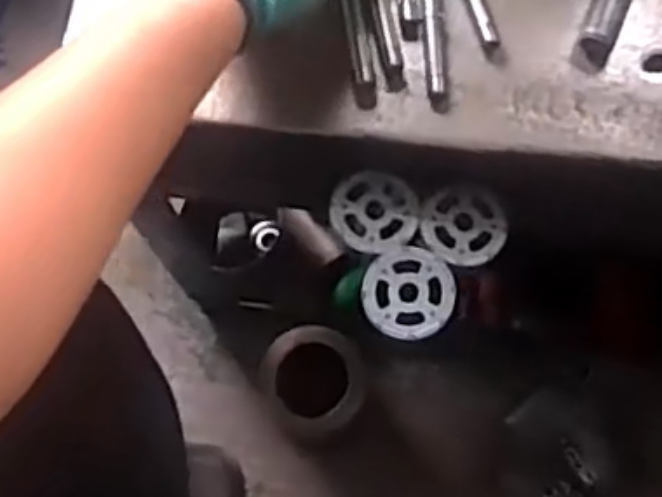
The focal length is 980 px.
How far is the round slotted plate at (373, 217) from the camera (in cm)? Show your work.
Edges: (327, 212), (419, 212)
Actual size: about 5.3 cm
Size in the image = 419 - 327 = 92 px
Distance = focal length * actual size / size in the image = 980 * 5.3 / 92 = 56.5 cm
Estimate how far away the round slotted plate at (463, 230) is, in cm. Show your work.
Edges: (418, 225), (509, 226)
Actual size: about 5.4 cm
Size in the image = sqrt((509 - 418)^2 + (226 - 225)^2) = 91 px
Distance = focal length * actual size / size in the image = 980 * 5.4 / 91 = 58.2 cm
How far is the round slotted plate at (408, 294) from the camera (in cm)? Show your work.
Edges: (360, 294), (456, 294)
Actual size: about 5.5 cm
Size in the image = 456 - 360 = 96 px
Distance = focal length * actual size / size in the image = 980 * 5.5 / 96 = 56.1 cm
